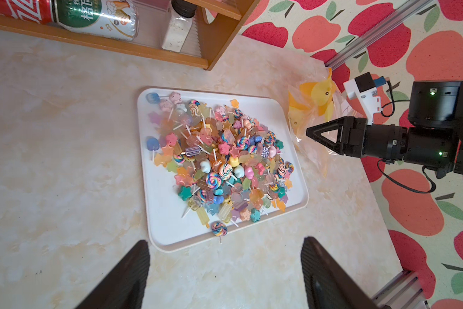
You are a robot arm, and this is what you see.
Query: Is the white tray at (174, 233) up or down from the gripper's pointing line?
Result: down
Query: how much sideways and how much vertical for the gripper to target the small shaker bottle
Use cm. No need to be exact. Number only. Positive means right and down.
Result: (-7, -11)
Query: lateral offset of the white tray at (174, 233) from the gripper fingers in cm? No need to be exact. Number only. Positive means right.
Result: -8
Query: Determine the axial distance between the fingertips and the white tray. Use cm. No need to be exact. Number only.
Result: 16
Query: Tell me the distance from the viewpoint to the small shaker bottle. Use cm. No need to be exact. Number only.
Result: 35
